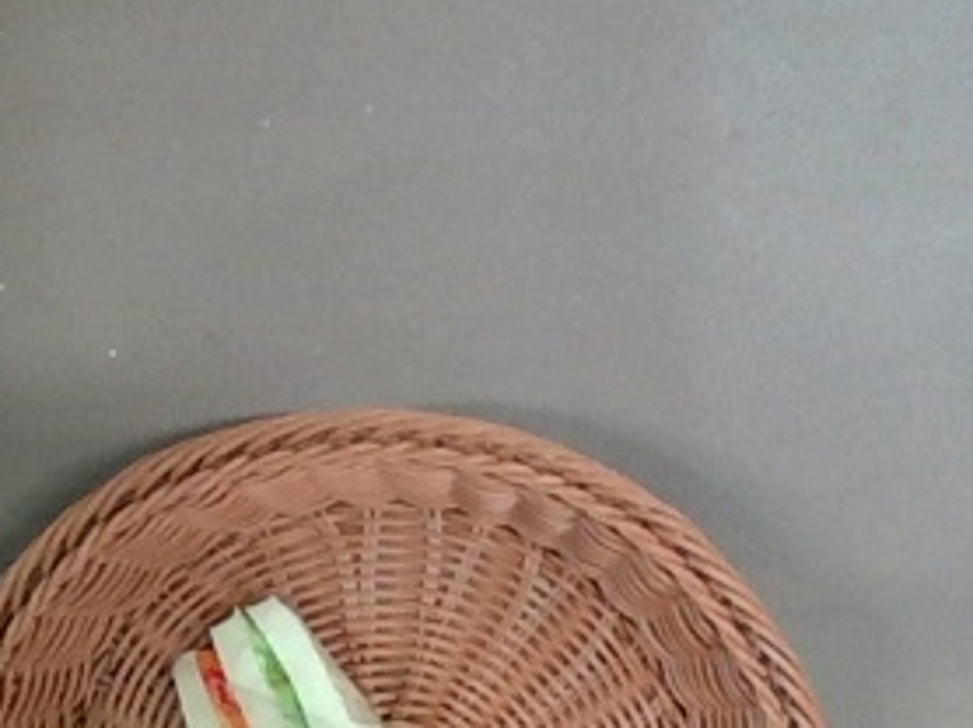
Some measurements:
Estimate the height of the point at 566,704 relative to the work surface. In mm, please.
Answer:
15
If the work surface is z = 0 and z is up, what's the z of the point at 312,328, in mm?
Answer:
0
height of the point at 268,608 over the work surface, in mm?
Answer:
27
